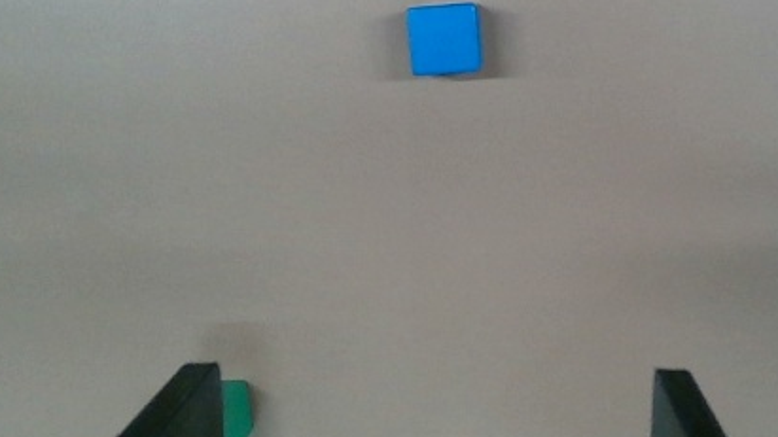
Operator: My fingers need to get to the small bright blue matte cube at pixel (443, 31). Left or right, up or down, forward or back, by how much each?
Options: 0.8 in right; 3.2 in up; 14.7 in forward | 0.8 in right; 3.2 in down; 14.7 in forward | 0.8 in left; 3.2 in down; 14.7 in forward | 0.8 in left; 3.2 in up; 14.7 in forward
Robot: 0.8 in left; 3.2 in up; 14.7 in forward
